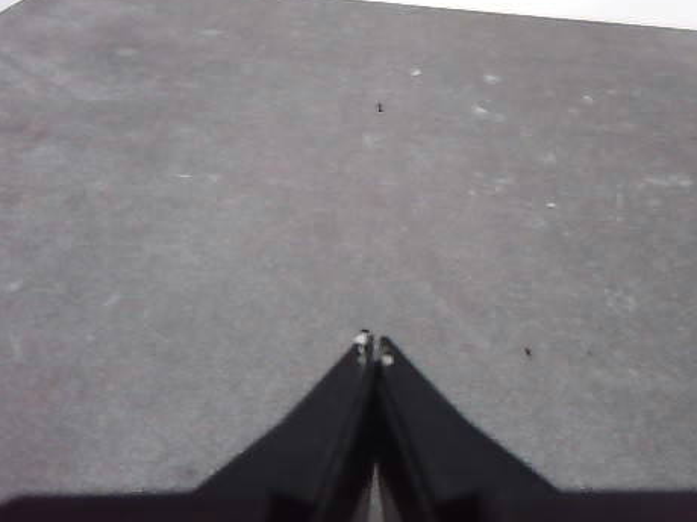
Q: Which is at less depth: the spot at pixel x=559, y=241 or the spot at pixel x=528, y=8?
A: the spot at pixel x=559, y=241
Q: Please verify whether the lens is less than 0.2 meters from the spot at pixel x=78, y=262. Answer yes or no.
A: no
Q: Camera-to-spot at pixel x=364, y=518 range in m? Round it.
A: 0.12 meters
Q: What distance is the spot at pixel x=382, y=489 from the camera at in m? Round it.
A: 0.12 meters
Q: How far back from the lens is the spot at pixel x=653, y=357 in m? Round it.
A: 0.31 meters
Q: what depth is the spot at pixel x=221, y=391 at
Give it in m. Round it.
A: 0.28 meters
